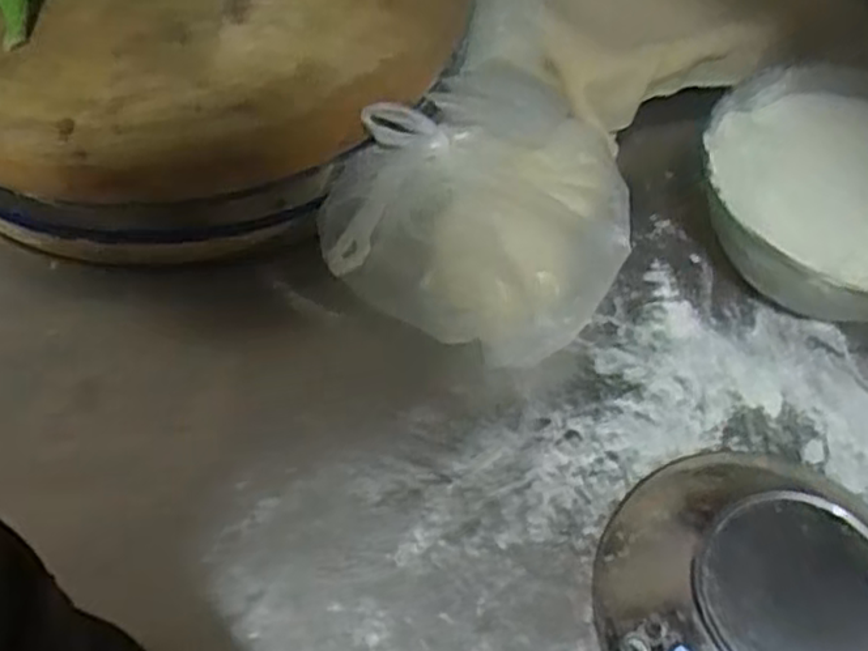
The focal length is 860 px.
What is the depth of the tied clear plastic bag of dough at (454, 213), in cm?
59.7
